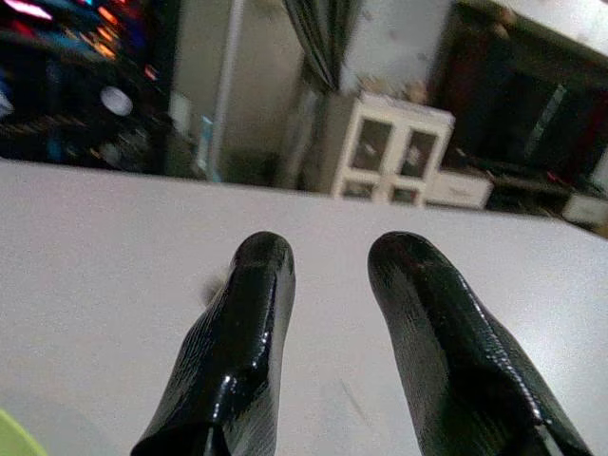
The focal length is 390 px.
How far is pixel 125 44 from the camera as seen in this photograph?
0.962 metres

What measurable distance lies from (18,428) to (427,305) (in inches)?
6.75

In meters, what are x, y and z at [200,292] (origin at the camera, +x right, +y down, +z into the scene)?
(-0.080, 0.051, 0.296)

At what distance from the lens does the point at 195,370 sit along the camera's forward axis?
60 millimetres

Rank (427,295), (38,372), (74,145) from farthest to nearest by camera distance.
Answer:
(74,145) → (38,372) → (427,295)

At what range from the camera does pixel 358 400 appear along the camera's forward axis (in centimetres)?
23.4

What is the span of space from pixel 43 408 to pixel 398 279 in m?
0.190

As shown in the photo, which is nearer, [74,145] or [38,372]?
[38,372]

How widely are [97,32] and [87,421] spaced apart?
39.37 inches

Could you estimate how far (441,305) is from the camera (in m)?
0.068

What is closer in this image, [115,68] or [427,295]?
[427,295]

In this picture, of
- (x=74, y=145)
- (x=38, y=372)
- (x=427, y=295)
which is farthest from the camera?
(x=74, y=145)

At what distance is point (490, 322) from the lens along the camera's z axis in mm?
66

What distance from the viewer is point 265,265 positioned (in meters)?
0.080

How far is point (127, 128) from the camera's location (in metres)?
0.838

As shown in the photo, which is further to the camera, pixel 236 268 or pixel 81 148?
pixel 81 148

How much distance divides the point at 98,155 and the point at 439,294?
0.909 m

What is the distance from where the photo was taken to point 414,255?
0.279 ft

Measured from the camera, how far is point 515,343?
65 mm

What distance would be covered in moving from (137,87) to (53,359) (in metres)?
0.807

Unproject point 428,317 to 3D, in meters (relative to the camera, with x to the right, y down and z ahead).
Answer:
(0.022, 0.016, 0.069)

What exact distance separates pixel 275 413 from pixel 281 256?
3.4 centimetres

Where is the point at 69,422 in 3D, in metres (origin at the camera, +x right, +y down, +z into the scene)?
(-0.110, 0.091, 0.178)
